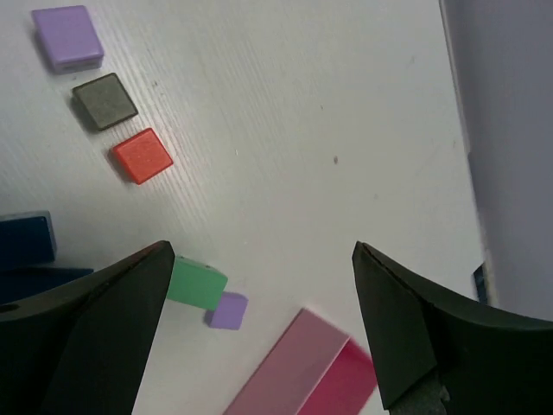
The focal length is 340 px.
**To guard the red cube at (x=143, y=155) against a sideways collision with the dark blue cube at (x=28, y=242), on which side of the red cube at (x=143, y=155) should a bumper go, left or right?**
Left.

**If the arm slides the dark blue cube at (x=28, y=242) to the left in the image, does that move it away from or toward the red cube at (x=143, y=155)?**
Away from.

